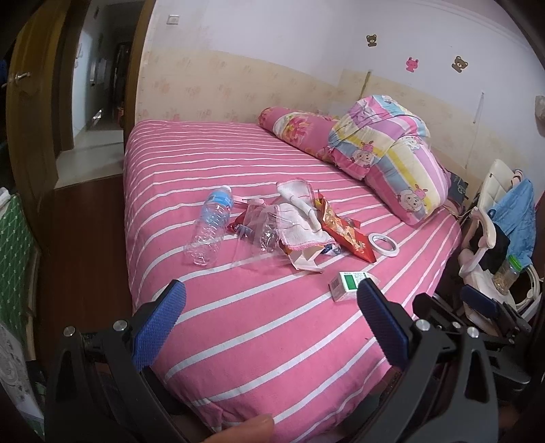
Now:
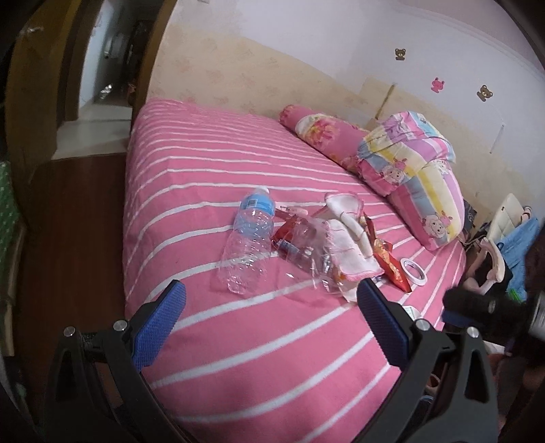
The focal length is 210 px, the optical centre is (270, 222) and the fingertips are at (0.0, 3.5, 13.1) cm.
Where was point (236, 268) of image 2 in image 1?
[201, 248]
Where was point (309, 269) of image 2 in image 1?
[259, 244]
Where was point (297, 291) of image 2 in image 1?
[251, 263]
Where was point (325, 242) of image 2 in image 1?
[268, 220]
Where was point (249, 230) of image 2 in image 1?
[209, 219]
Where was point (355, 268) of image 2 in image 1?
[299, 239]
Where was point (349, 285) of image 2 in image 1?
[295, 255]
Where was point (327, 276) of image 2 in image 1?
[279, 250]
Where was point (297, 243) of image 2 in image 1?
[250, 224]
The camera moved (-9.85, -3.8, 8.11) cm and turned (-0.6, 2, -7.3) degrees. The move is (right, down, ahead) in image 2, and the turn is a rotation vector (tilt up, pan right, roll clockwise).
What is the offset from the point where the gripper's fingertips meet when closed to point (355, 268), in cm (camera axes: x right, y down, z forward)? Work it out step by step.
In image 1: (299, 239)
Lens distortion: too large to triangulate
Depth by eye: about 30.7 cm
Right of the camera: about 13.3 cm
Down from the camera: about 7.2 cm
Offset = (right, down, depth) - fingertips = (13.3, 7.2, 30.7) - (0.0, 3.5, 13.1) = (13.3, 3.7, 17.6) cm
Would closing now pinch that exact spot? no
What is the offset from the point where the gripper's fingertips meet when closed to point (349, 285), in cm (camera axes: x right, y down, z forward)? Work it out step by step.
In image 1: (295, 255)
Lens distortion: too large to triangulate
Depth by eye: about 31.6 cm
Right of the camera: about 12.9 cm
Down from the camera: about 10.4 cm
Offset = (right, down, depth) - fingertips = (12.9, 10.4, 31.6) - (0.0, 3.5, 13.1) = (12.9, 6.9, 18.5) cm
Would closing now pinch that exact spot? no
